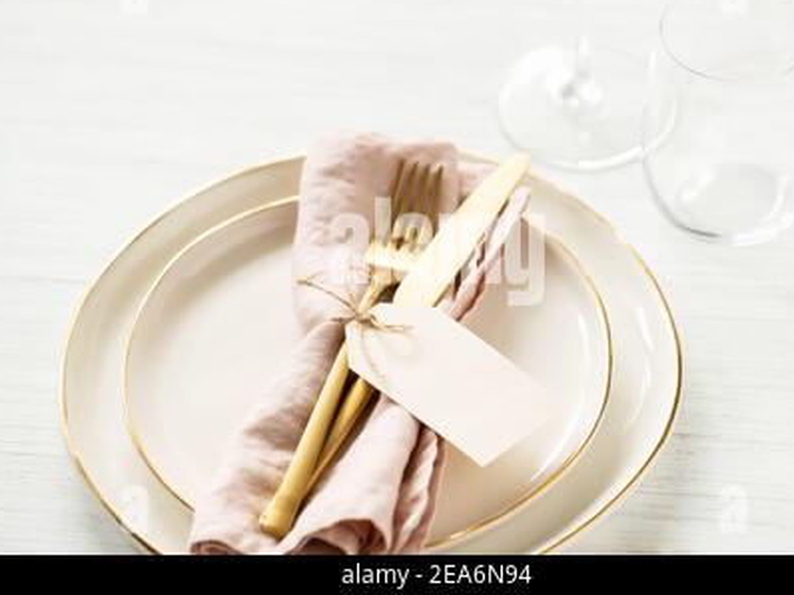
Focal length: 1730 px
What's the distance to the wine glass at pixel x=735, y=110 from the camera position, in inches? Roughly is fine. Just the number.
=> 31
What's the distance to the gold fork from the camera position, in inches? Roughly is fine. Just the number.
=> 30
What's the distance to the smaller plate on top at pixel x=258, y=330 from the camera position, in inches? Roughly is fine. Just the number.
=> 31
What's the distance to the folded napkin at pixel x=390, y=436 from the camera position, in inches? Roughly is fine. Just the number.
=> 28
is the smaller plate on top at pixel x=258, y=330 over 4 inches wide
Yes or no?
=> yes
How far are the folded napkin at pixel x=390, y=436 and the smaller plate on top at pixel x=258, y=330 from each other, in inches? Roughly is fine. Just the number.
=> 4
